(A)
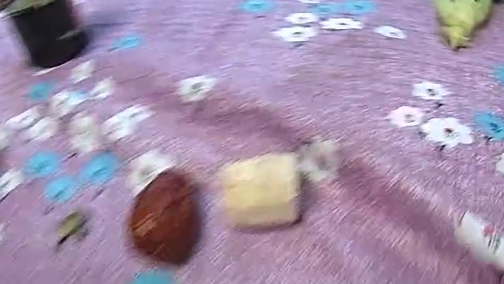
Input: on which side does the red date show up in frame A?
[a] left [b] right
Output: [a]
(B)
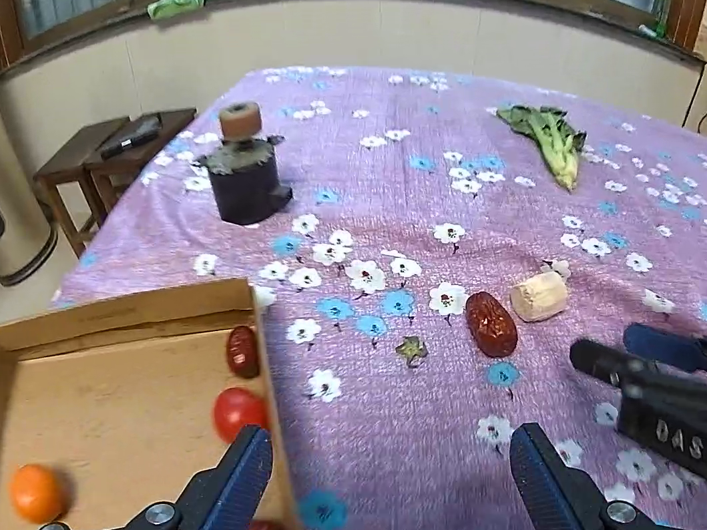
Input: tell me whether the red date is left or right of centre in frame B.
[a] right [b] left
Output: [a]
